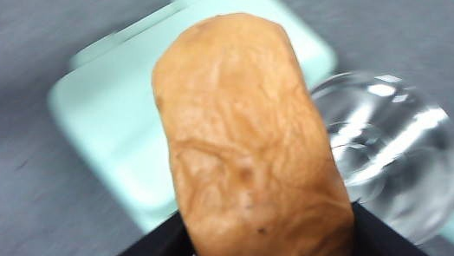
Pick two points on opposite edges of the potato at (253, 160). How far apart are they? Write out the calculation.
Physical span ~ 4.5 cm
Opposite edges: (174, 188), (327, 135)
Span in pixels = sqrt((327 - 174)**2 + (188 - 135)**2) = 162 px
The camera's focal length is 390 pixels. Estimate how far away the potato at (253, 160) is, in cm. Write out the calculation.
Depth = focal length * physical span / span in pixels = 390 * 4.5 / 162 = 10.8 cm
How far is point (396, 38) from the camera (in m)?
0.581
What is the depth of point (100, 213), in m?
0.409
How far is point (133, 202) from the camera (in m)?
0.334
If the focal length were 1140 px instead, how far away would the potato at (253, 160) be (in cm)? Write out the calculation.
Depth = focal length * physical span / span in pixels = 1140 * 4.5 / 162 = 31.7 cm
